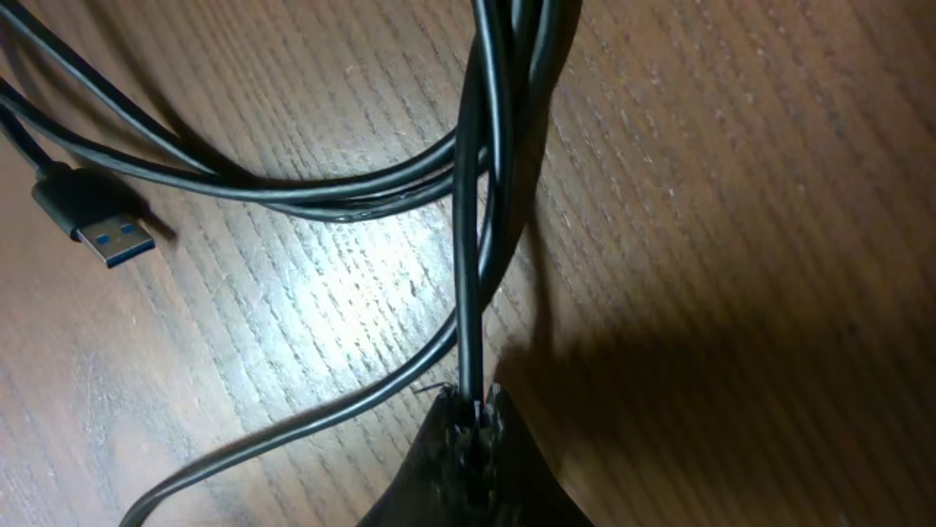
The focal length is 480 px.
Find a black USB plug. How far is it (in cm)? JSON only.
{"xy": [89, 204], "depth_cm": 12.3}
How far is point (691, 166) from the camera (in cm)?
8.6
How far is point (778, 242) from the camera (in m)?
0.08
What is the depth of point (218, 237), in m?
0.12
